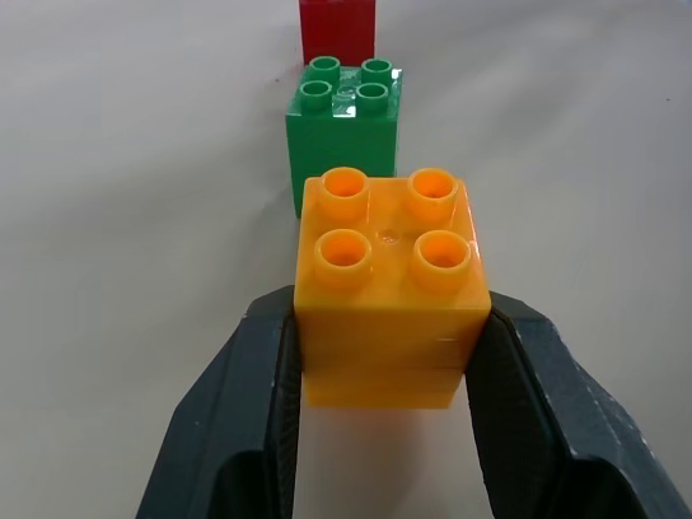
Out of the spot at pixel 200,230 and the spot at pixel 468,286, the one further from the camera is the spot at pixel 200,230.
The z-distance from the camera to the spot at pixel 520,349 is 73 millimetres.
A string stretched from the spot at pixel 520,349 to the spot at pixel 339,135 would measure 93 millimetres.
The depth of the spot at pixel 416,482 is 92 millimetres.
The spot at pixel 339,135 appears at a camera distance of 147 millimetres.
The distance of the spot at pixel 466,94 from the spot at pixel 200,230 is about 129 millimetres.
